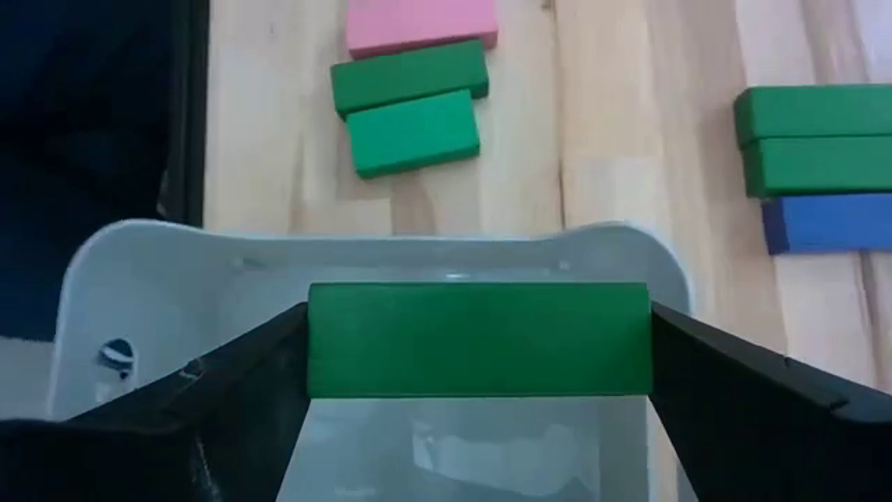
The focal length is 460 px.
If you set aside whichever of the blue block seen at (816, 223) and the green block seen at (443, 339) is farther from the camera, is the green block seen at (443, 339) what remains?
yes
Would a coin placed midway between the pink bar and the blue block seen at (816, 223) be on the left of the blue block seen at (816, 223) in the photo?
yes
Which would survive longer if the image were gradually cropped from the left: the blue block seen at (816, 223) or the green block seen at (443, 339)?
the blue block
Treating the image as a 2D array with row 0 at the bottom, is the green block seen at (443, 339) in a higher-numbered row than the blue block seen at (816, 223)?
no
